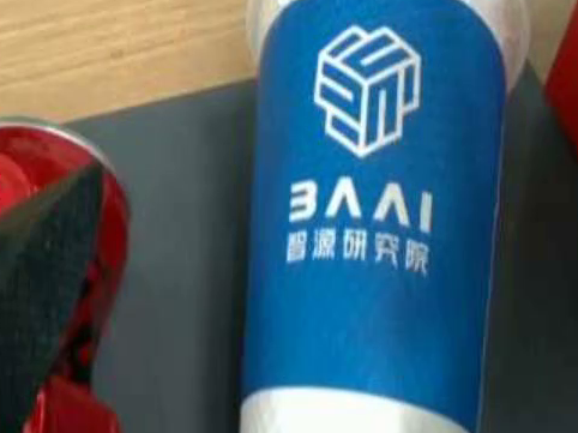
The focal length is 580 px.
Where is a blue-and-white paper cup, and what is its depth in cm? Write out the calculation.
Position in the image: (391, 20)
Edge pixels: (253, 196), (493, 225)
Size in the image = √((493 - 253)² + (225 - 196)²) = 242 px
Physical size ≈ 6.3 cm
Depth = focal length · physical size / size in the image = 580 · 6.3 / 242 = 15.1 cm
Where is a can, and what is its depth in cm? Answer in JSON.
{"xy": [14, 156], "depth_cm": 16.3}
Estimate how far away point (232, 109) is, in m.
0.245
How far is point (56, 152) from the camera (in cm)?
16.7
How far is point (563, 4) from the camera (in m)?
0.277
